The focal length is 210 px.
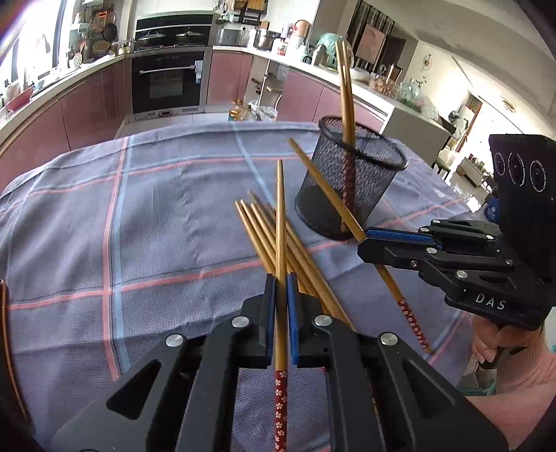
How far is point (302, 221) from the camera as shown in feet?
0.731

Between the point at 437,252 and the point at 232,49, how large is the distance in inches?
94.01

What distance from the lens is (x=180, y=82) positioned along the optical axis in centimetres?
165.8

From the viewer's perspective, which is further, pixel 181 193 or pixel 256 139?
pixel 256 139

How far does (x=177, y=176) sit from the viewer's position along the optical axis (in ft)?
0.721

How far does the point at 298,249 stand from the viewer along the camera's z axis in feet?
0.629

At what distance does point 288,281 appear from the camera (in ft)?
0.374

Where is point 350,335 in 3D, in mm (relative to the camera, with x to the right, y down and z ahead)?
(26, 41, 69)

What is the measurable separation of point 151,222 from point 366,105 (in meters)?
0.819

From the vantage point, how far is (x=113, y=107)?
4.044ft

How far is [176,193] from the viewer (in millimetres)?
204

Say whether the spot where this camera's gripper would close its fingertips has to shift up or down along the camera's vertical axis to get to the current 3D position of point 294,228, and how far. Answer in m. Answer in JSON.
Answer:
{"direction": "up", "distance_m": 0.031}

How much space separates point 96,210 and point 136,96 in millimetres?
2273

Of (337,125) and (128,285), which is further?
(337,125)

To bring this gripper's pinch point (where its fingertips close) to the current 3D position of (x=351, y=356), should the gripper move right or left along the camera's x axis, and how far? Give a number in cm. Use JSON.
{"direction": "right", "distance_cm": 2.4}

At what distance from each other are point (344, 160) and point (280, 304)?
11.7cm

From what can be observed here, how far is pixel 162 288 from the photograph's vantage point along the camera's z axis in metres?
0.139

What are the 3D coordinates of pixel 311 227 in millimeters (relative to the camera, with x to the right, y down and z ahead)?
(32, 2, 216)

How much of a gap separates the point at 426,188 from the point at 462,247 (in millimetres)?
300

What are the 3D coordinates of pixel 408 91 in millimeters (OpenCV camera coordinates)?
(682, -708, 823)

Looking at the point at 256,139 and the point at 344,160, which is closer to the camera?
the point at 344,160

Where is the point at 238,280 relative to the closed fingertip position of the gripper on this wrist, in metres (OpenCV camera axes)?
(-0.032, 0.009, 0.031)

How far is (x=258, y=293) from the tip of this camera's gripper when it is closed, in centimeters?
3.7

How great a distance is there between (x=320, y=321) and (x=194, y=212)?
0.160 metres

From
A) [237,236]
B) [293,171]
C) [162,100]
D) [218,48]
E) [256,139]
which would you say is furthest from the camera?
[162,100]

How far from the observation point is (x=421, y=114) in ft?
2.606

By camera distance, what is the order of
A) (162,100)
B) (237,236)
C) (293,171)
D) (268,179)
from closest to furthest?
(237,236)
(268,179)
(293,171)
(162,100)
